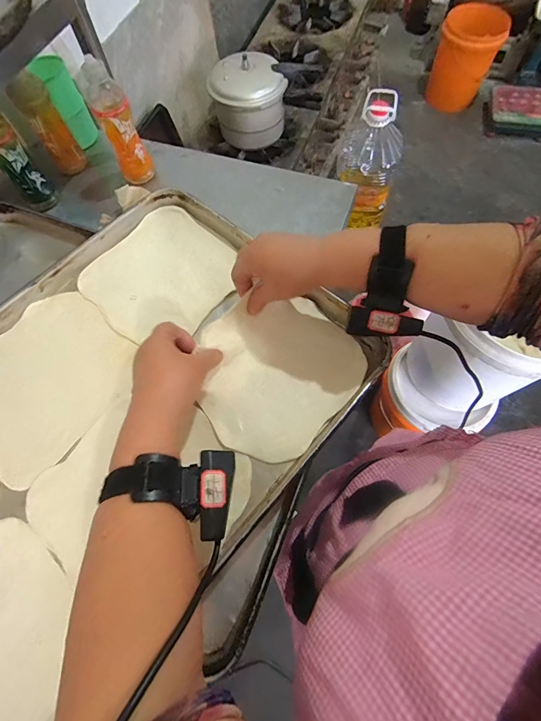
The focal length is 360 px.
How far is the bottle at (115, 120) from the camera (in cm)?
71.2
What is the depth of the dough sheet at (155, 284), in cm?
47.4
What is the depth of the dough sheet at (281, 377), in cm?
40.0
